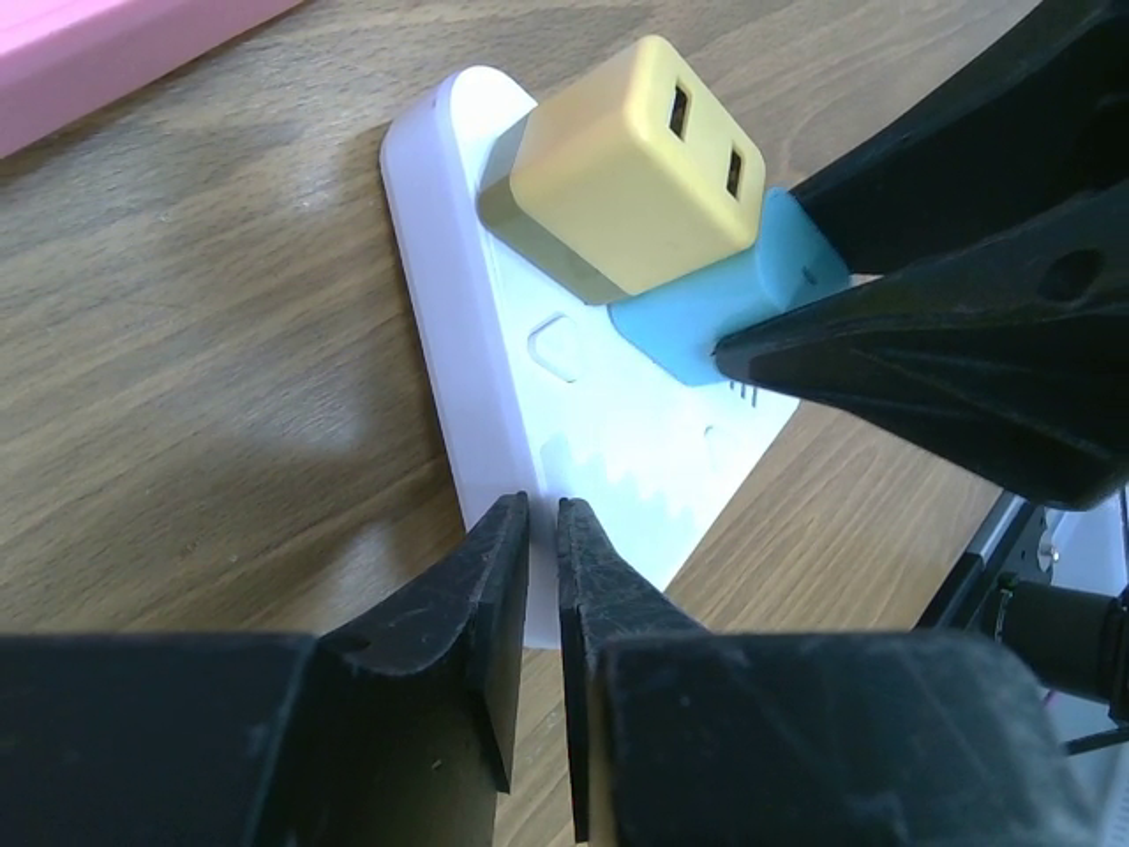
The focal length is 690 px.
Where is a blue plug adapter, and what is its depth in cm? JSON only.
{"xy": [794, 269], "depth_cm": 14.7}
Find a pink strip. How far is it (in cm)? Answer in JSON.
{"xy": [73, 53], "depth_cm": 9.8}
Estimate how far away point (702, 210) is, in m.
0.127
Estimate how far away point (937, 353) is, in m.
0.125
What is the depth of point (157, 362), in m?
0.140
